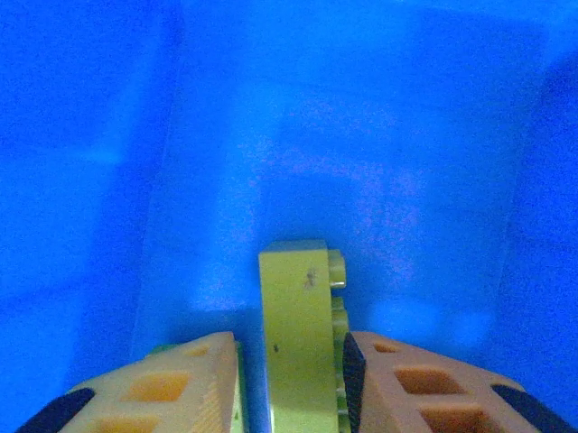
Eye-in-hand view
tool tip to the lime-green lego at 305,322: 1 cm
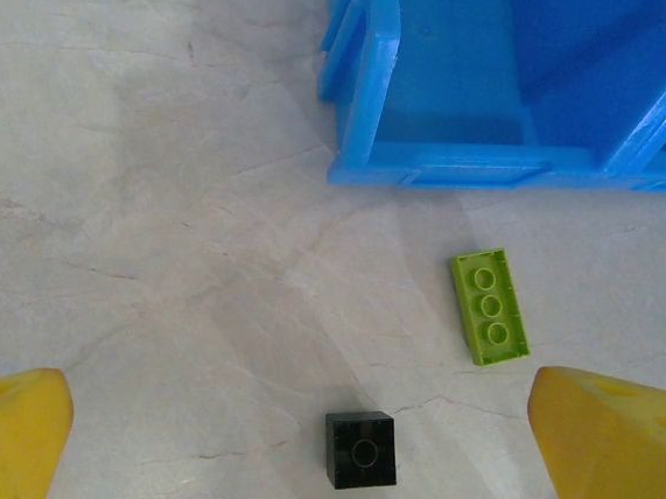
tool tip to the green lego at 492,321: 21 cm
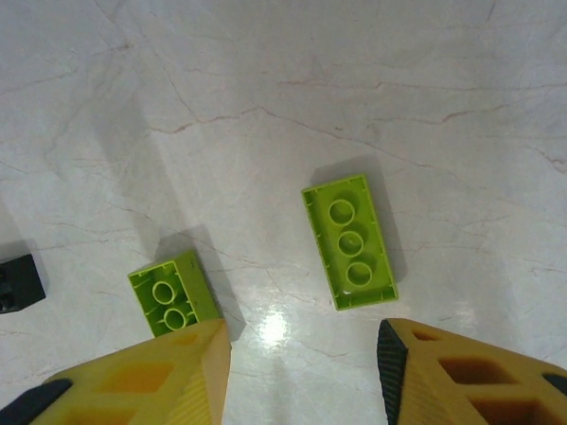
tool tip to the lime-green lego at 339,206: 10 cm
